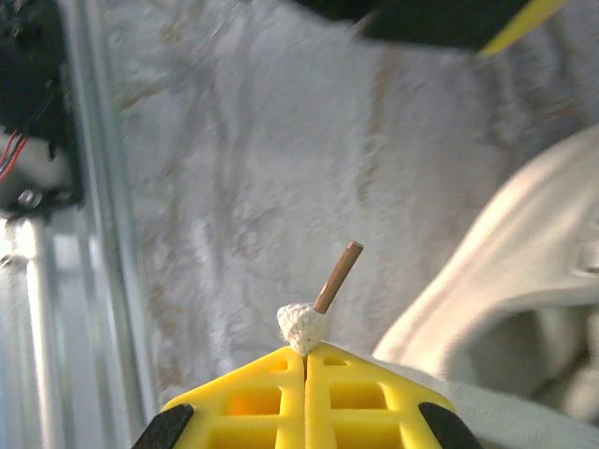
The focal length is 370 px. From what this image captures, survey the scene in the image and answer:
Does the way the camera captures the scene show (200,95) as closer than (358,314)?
No

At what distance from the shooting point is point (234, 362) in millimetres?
243

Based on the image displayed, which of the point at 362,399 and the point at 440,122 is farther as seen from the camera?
the point at 440,122

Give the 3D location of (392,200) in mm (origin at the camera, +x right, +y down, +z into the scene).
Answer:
(62, -16, 246)

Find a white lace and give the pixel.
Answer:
(301, 324)

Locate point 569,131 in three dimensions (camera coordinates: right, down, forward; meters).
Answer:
(0.176, -0.061, 0.237)

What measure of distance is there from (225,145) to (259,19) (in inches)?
4.25

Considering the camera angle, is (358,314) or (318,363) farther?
(358,314)

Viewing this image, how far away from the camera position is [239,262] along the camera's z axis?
25.5 cm

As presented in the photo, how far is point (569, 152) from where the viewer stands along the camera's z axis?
0.199 meters

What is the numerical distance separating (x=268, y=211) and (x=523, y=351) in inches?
6.66

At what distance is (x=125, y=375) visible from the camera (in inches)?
9.93

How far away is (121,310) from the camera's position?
0.262 metres

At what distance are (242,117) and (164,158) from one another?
6.8 cm

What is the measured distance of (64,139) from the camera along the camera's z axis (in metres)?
0.289

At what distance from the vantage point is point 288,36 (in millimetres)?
281

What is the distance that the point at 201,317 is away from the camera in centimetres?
25.2

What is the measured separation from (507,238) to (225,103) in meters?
0.213
